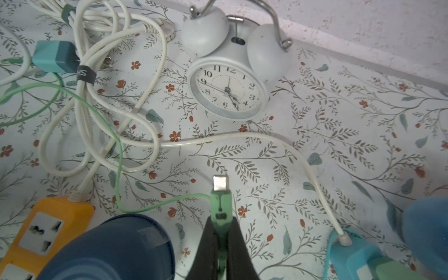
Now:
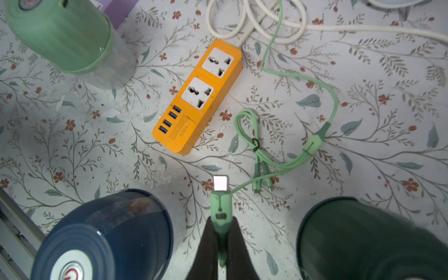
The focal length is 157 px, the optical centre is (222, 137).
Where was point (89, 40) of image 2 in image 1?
out of view
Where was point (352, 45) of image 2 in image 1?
[210, 156]
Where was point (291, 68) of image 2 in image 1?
[150, 197]
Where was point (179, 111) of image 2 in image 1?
out of view
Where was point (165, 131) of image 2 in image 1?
out of view
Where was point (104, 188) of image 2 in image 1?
out of view
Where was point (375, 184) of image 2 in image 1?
out of view
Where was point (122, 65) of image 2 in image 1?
out of view
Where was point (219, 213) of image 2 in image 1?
moved
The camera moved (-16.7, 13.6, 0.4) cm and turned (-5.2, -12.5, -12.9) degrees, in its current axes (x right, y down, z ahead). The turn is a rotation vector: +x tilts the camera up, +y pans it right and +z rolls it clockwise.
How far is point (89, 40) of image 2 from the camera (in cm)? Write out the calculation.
Same point in image 1: out of view, so can't triangulate
Depth by eye ~ 18.4 cm
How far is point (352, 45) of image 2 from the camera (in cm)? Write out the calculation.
Same point in image 1: (210, 156)
Lens distortion: small, but non-square pixels can throw off triangulation
Depth by eye ~ 23.5 cm
